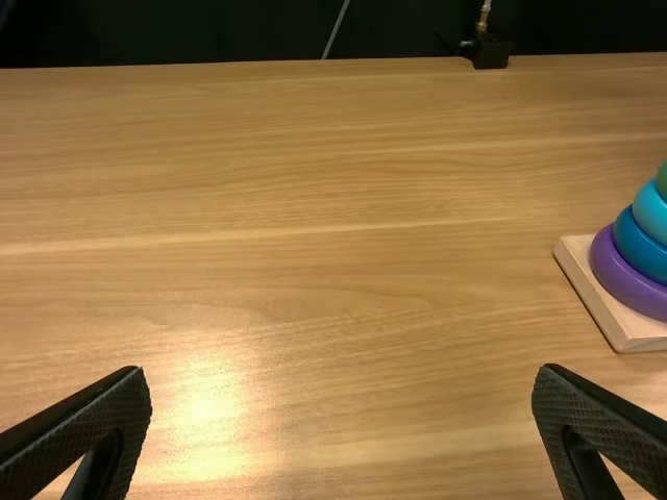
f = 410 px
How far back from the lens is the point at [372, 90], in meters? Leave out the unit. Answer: 0.494
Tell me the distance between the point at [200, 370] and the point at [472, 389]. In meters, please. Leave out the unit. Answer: 0.150
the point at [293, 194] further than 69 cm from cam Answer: no
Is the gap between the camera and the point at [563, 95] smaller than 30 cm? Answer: no
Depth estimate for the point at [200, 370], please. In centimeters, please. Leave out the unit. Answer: 22.7
